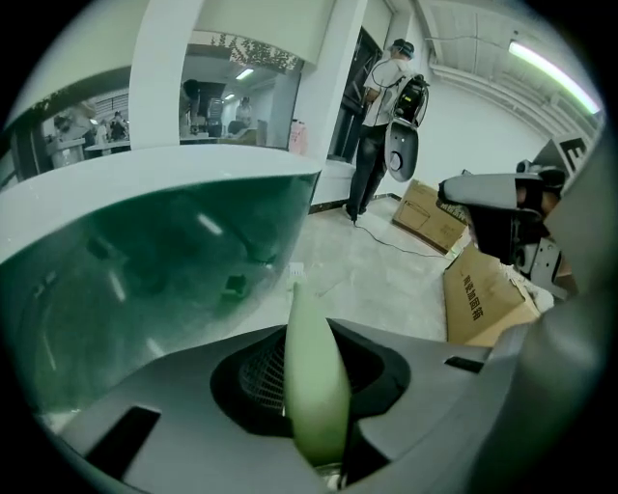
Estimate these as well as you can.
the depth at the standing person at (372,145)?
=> Somewhere near 95.4cm.
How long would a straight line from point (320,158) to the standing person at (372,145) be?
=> That's roughly 44.8cm.
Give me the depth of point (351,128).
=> About 138.1cm from the camera.
